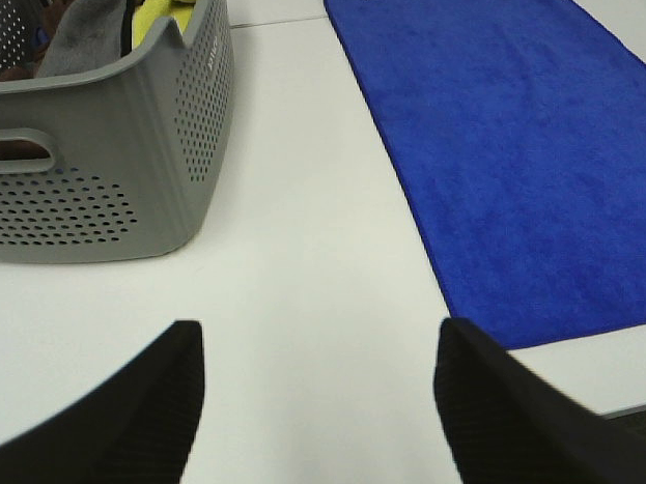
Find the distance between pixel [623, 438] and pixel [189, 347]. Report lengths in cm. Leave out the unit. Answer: 7.7
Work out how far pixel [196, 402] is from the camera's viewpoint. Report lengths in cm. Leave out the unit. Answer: 11.5
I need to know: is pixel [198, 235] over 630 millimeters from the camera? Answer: no
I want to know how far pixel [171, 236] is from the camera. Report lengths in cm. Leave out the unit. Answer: 43.5
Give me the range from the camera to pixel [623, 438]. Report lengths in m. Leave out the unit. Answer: 0.074
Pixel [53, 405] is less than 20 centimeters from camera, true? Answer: no
